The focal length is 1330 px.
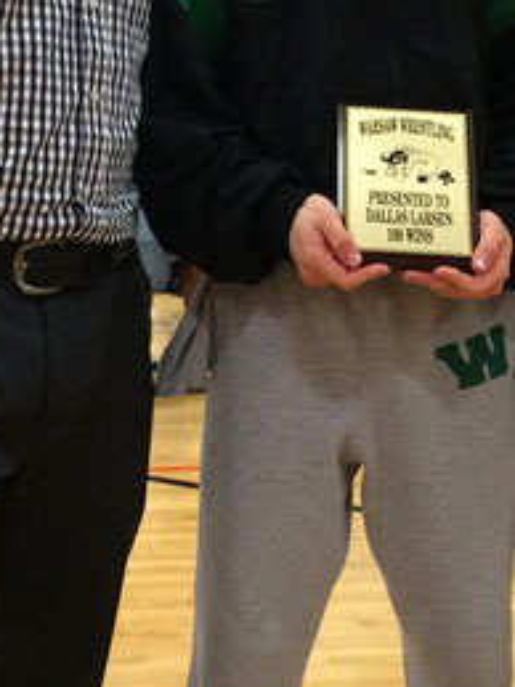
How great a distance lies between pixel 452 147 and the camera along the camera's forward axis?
1.63 meters

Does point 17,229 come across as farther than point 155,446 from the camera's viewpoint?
No

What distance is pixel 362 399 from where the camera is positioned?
175 centimetres

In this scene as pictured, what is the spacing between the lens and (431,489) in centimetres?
175

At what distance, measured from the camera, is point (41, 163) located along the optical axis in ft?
5.08

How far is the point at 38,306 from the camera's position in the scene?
1.59 m

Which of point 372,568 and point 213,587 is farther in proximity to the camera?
point 372,568

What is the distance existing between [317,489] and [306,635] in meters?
0.21

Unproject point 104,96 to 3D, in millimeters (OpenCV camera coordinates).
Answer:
(-186, -300, 1605)

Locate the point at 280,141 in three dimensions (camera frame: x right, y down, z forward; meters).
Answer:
(0.03, -0.26, 1.71)

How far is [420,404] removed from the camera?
1733mm

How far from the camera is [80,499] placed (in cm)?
169

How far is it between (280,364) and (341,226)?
9.3 inches

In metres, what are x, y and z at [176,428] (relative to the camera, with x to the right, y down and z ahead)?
(-0.30, 0.31, 5.08)

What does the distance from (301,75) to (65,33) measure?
31 cm

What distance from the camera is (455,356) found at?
5.71ft

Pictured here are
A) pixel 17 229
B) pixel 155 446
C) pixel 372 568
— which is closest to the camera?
pixel 17 229

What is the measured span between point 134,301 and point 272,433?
249mm

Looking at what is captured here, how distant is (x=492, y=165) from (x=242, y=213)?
35 centimetres

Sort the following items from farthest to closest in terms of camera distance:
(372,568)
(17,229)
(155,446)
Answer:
(155,446) → (372,568) → (17,229)

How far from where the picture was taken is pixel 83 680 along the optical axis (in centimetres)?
181

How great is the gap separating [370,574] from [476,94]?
2.17m
